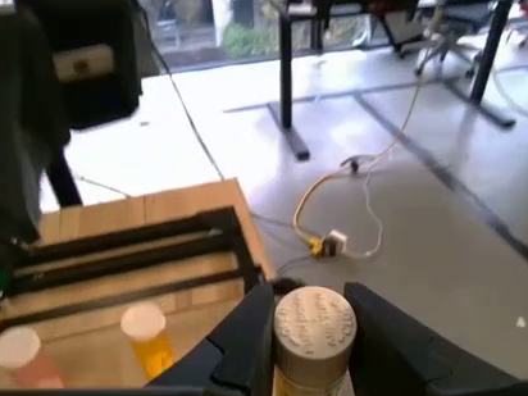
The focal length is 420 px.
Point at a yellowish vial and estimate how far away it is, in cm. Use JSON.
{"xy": [142, 319], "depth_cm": 26.4}
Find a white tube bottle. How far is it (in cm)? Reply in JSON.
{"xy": [313, 324], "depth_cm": 8.7}
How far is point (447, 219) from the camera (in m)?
1.97
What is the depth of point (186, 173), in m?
2.32
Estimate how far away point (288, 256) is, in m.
1.80
